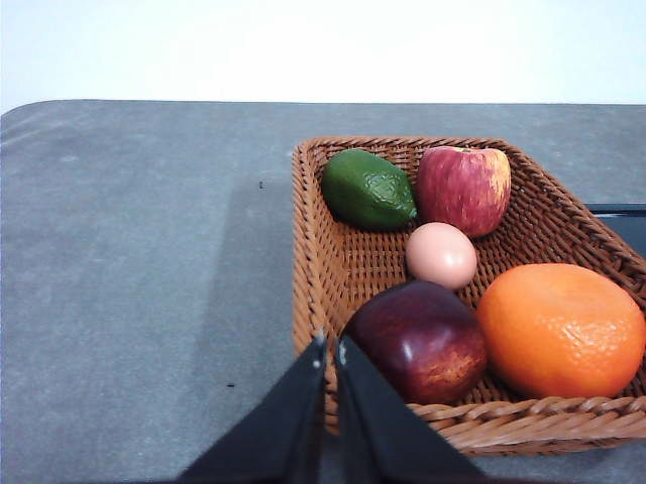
I'd like the distance from the camera to the dark red apple at <422, 338>. (Unit: meters) Roughly is fine. 0.20
I'd like the distance from the camera to the avocado at <368, 189>. (Unit: meters) Roughly is fine. 0.34
I'd like the distance from the camera to the red-yellow apple at <464, 189>. (Unit: meters) Roughly is fine. 0.33
I'd like the distance from the camera to the spot at <189, 22>. (Unit: meters) Roughly is fine. 0.62
I'd like the distance from the camera to the basket at <315, 262>. (Unit: meters) Roughly is fine. 0.24
I'd like the distance from the camera to the orange at <561, 330>. (Unit: meters) Roughly is fine. 0.20
What depth does the camera see the spot at <129, 296> at? (Unit: meters) Roughly is fine. 0.31
